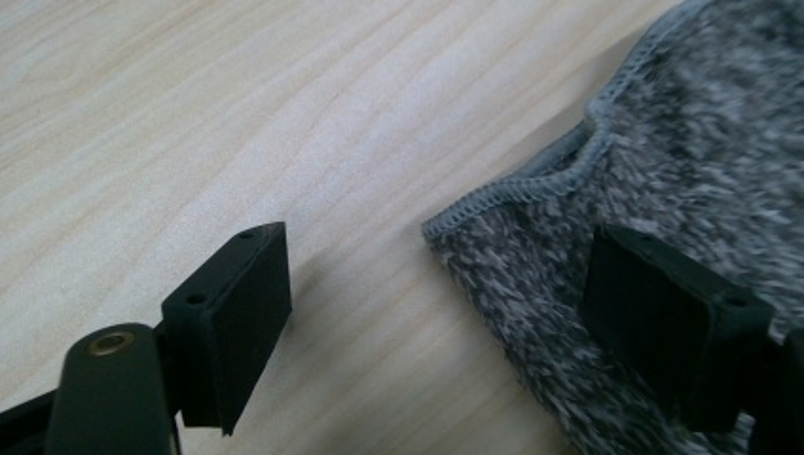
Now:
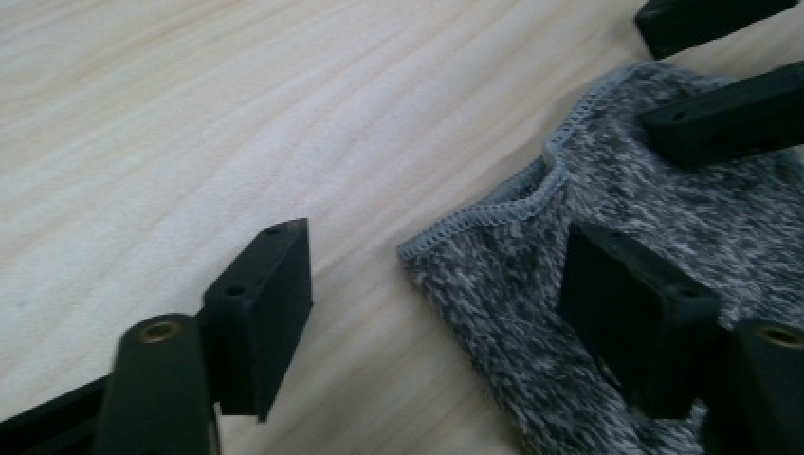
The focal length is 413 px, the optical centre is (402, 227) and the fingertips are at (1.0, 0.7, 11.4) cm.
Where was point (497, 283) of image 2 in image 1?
[532, 264]
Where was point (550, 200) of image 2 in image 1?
[593, 170]
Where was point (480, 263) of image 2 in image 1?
[512, 242]
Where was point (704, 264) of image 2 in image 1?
[798, 235]
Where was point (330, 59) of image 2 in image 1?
[352, 28]
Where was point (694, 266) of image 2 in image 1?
[787, 237]
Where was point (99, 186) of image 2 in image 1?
[130, 174]
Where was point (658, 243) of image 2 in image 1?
[735, 212]
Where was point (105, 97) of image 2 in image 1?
[132, 86]
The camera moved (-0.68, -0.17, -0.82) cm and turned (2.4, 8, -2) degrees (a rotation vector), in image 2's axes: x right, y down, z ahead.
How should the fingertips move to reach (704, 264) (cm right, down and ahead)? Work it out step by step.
Match in image 1: (798, 235)
Lens distortion: small
Corrected for the turn = (798, 235) rotated by (-2.4, -8, 2) degrees = (700, 262)
Disparity in x = 700 − 704 = -4 px, too small to triangulate
Depth by eye ≈ 10.8 cm
Right of the camera = (x − centre x) × depth / focal length = (704 − 402) × 10.8 / 413 = 7.9 cm
Down from the camera = (y − centre y) × depth / focal length = (264 − 227) × 10.8 / 413 = 1.0 cm
Offset = (right, down, depth) − fingertips = (7.9, 1.0, 10.8) − (1.0, 0.7, 11.4) = (6.9, 0.3, -0.6) cm
Between the fingers? no
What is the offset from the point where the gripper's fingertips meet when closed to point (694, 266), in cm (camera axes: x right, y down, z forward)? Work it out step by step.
Match in image 1: (787, 237)
Lens distortion: small
Corrected for the turn = (787, 237) rotated by (-2.4, -8, 2) degrees = (691, 263)
Disparity in x = 691 − 694 = -3 px, too small to triangulate
Depth by eye ≈ 10.7 cm
Right of the camera = (x − centre x) × depth / focal length = (694 − 402) × 10.7 / 413 = 7.6 cm
Down from the camera = (y − centre y) × depth / focal length = (266 − 227) × 10.7 / 413 = 1.0 cm
Offset = (right, down, depth) − fingertips = (7.6, 1.0, 10.7) − (1.0, 0.7, 11.4) = (6.6, 0.3, -0.7) cm
Between the fingers? no
